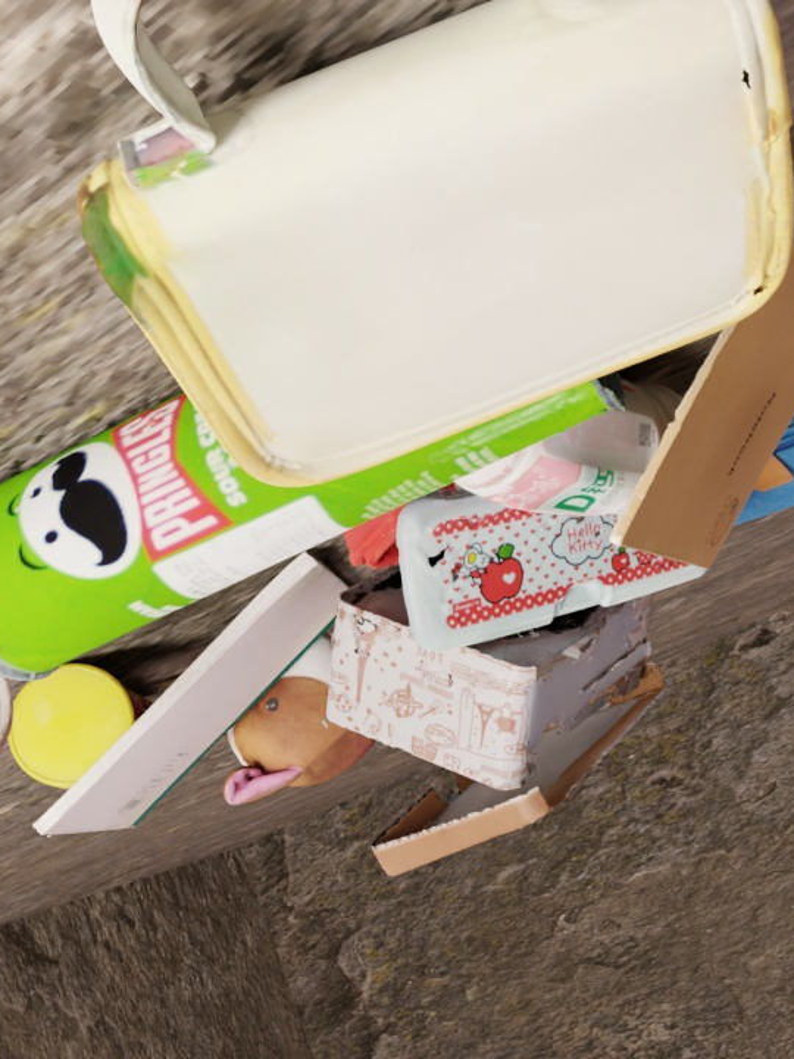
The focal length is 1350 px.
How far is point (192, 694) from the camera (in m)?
0.804
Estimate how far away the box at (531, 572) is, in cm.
73.5
